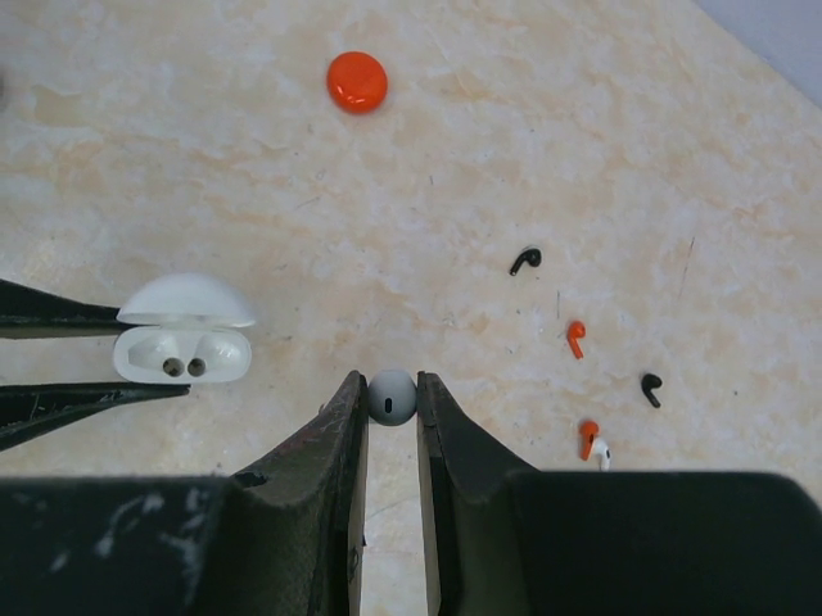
The estimated width of the orange disc at x=357, y=82 is 0.049 m.
From where the picture was taken, the orange disc at x=357, y=82 is about 0.395 m away.
The orange earbud at x=578, y=327 lies at roughly 0.429 m from the camera.
